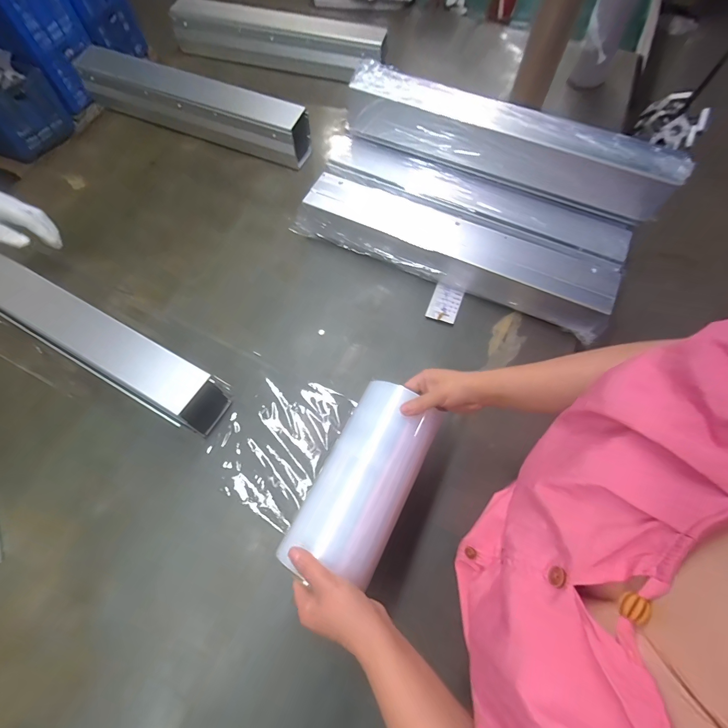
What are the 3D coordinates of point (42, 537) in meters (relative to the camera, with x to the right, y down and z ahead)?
(-0.463, 0.250, 0.510)

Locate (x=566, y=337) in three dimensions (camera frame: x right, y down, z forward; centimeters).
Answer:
(35.5, -4.7, 62.3)

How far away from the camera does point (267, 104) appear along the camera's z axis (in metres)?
0.732

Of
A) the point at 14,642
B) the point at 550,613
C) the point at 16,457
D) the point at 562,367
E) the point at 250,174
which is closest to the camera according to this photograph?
the point at 550,613

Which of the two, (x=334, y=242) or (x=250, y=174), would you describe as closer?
(x=334, y=242)

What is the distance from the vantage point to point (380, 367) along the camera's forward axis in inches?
25.04

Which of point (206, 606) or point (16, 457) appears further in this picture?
point (16, 457)

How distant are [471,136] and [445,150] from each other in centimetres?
5.3

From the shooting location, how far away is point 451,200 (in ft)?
2.131

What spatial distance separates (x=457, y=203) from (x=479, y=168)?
2.93 inches

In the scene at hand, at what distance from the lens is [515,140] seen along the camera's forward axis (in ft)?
1.900

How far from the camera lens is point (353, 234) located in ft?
2.232

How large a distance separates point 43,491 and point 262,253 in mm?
528

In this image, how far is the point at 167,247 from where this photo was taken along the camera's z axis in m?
0.723

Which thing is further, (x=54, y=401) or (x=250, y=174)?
(x=250, y=174)

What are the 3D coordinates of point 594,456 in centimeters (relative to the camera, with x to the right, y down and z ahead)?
(15.7, 6.3, 24.3)

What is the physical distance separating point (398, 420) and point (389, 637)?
0.213m

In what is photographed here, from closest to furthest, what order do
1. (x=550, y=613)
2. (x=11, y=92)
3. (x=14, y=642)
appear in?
1. (x=550, y=613)
2. (x=14, y=642)
3. (x=11, y=92)

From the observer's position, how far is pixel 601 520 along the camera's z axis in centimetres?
21.5

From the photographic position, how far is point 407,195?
0.667 meters

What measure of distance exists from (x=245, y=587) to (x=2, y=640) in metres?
0.310

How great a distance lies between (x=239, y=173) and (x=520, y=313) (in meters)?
0.682

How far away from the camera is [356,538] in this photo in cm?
38.1
